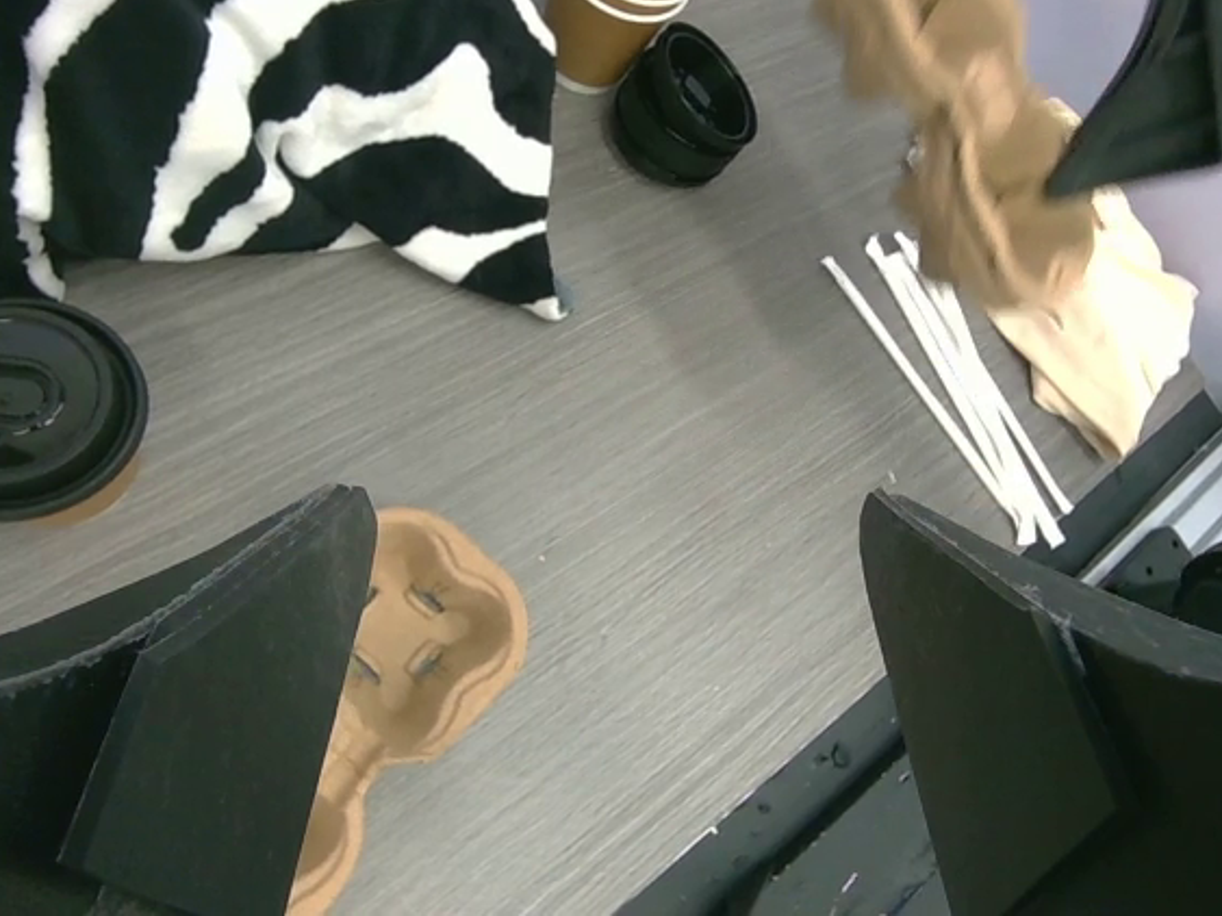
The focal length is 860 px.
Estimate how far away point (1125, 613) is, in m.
0.09
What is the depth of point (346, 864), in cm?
35.5
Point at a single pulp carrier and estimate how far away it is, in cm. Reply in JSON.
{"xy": [404, 680], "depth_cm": 42.2}
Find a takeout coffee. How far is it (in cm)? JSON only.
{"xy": [31, 411], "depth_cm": 31.6}
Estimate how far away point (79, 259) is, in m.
0.43
